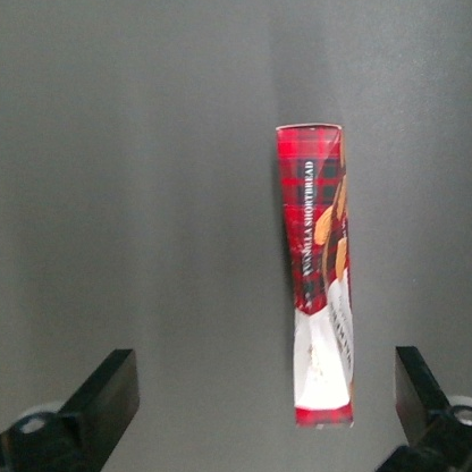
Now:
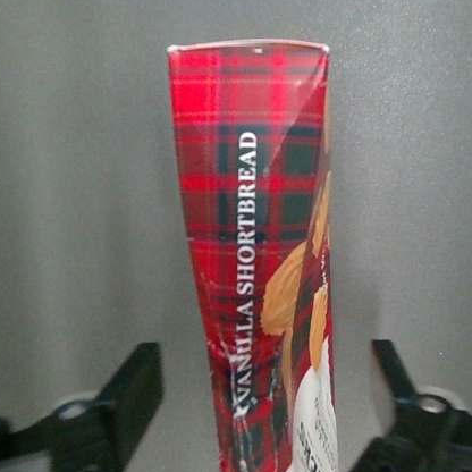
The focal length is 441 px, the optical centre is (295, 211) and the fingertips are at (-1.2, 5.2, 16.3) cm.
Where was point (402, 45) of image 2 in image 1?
[387, 103]
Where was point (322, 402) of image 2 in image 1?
[343, 300]
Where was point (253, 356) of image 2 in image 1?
[311, 251]
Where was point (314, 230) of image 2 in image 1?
[339, 204]
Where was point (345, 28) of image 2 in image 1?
[355, 94]
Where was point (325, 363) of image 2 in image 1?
[345, 281]
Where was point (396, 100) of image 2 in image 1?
[384, 134]
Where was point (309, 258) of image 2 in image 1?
[335, 216]
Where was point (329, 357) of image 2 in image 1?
[348, 280]
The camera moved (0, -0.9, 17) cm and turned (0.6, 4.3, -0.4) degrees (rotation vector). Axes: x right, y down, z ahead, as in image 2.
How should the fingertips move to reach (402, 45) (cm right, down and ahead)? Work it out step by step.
In image 1: (387, 103)
Lens distortion: small
With the camera's turn undone = (387, 103) rotated by (-0.6, -4.3, 0.4) degrees = (353, 110)
Parallax in y = 110 − 45 = 65 px
Pixels from centre = 110 − 211 = -101 px
Depth = (focal length × move down − pixels from centre × move ahead) / parallax = (441 × (-0.9) − (-101) × 17) / 65 = (-396.9 − (-1717)) / 65 = 1320.1 / 65 = 20.3 cm
Right of the camera = (x − centre x) × depth / focal length = (402 − 295) × 20.3 / 441 = 4.9 cm
Down from the camera = (y − centre y) × depth / focal length = (45 − 211) × 20.3 / 441 = -7.6 cm
From the fingertips = (right, down, depth) − fingertips = (4.9, -7.6, 20.3) − (-1.2, 5.2, 16.3) = (6.1, -12.8, 4.0) cm
Between the fingers? no
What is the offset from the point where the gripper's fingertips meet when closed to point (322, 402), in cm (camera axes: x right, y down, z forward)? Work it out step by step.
In image 1: (343, 300)
Lens distortion: small
With the camera's turn undone = (343, 300) rotated by (-0.6, -4.3, 0.4) degrees = (309, 305)
Parallax in y = 305 − 402 = -97 px
Pixels from centre = 305 − 211 = 94 px
Depth = (focal length × move down − pixels from centre × move ahead) / parallax = (441 × (-0.9) − 94 × 17) / (-97) = (-396.9 − 1598) / (-97) = -1994.9 / (-97) = 20.6 cm
Right of the camera = (x − centre x) × depth / focal length = (322 − 295) × 20.6 / 441 = 1.3 cm
Down from the camera = (y − centre y) × depth / focal length = (402 − 211) × 20.6 / 441 = 8.9 cm
From the fingertips = (right, down, depth) − fingertips = (1.3, 8.9, 20.6) − (-1.2, 5.2, 16.3) = (2.5, 3.7, 4.3) cm
Between the fingers? no
